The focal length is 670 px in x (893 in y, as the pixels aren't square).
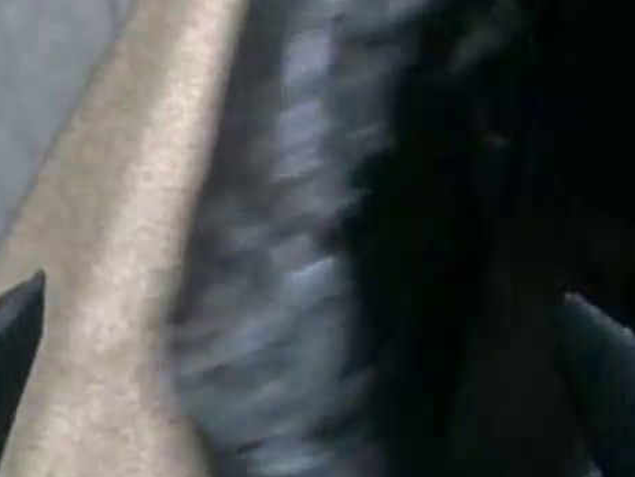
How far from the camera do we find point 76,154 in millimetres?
428

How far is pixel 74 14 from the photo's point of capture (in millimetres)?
406

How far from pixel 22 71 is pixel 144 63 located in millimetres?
103

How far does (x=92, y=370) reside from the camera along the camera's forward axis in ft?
1.218

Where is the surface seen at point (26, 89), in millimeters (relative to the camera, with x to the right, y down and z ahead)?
(-169, -65, 378)

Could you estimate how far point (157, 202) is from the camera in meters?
0.416

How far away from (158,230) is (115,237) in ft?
0.087

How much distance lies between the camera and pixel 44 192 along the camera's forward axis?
416 millimetres

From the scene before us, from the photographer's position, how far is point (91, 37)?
429mm

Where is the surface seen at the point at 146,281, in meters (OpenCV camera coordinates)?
(-0.104, 0.020, 0.395)

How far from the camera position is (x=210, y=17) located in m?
0.477

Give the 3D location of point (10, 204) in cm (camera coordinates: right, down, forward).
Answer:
(-18.6, -1.6, 38.8)

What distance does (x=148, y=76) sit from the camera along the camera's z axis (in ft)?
1.493

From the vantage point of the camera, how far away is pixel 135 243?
1.327 ft
